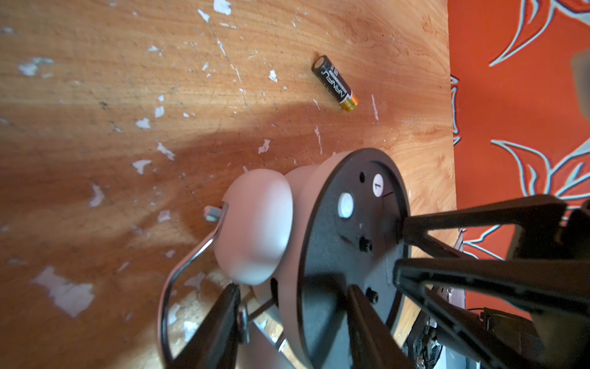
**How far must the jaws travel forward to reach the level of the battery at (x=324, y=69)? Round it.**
4in or so.

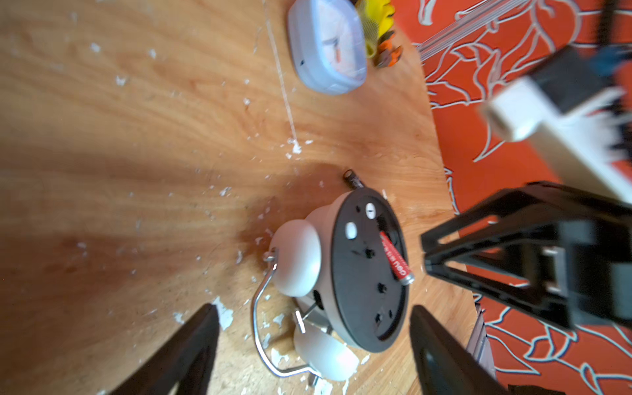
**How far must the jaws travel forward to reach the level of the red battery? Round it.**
3in or so.

